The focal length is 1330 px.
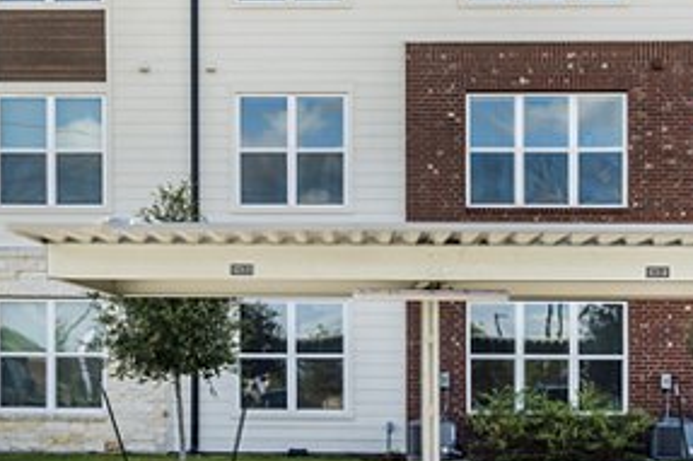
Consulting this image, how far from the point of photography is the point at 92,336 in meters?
21.5

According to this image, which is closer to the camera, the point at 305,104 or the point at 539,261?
the point at 539,261

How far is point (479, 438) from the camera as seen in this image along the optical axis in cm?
2105

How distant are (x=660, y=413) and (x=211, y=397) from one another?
7.19 metres

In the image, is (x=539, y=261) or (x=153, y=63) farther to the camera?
(x=153, y=63)

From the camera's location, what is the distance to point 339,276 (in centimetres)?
1161

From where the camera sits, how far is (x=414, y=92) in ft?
70.3

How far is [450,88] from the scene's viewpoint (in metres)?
21.4

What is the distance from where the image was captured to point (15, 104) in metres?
21.8

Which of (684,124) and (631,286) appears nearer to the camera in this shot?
(631,286)

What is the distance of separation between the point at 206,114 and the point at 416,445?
6299mm

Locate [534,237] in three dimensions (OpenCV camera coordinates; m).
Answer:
(1.55, 0.06, 11.02)

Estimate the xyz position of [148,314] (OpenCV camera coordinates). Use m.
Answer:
(-2.62, 1.12, 17.50)

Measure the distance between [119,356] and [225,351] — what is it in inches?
56.5

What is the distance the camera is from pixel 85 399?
21.7 m

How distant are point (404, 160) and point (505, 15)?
2871 mm

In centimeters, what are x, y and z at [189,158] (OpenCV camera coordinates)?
(-256, -118, 2160)

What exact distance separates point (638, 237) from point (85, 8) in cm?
1315

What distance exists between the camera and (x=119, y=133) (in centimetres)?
2163

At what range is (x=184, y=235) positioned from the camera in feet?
35.7

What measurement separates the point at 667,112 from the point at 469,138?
3.17 metres
